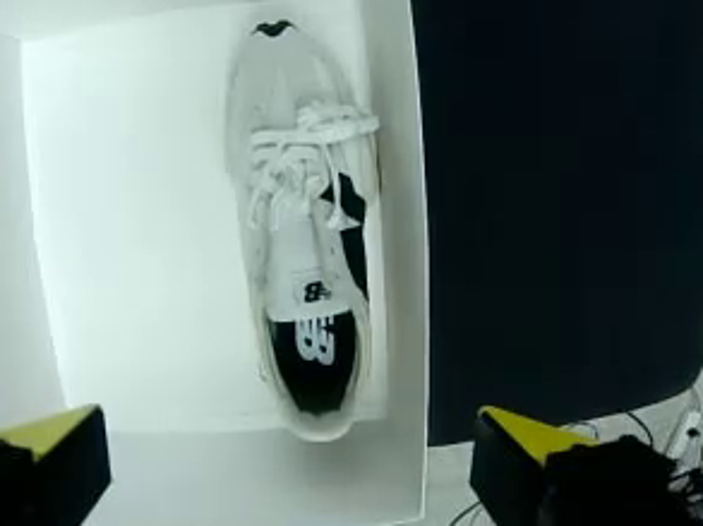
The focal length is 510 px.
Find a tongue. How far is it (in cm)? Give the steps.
Position in the image: (298, 296)
Edge pixels: (290, 222), (309, 318)
Span in the image = √((309 - 290)² + (318 - 222)²) = 98 px
Actual span ≈ 6.2 cm
Distance = focal length × actual span / span in the image = 510 × 6.2 / 98 = 32.3 cm
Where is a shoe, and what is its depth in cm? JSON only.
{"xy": [298, 130], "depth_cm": 32.1}
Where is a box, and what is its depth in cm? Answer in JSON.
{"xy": [77, 58], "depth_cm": 38.6}
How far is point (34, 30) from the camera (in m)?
0.361
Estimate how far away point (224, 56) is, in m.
0.386
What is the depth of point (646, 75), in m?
0.377
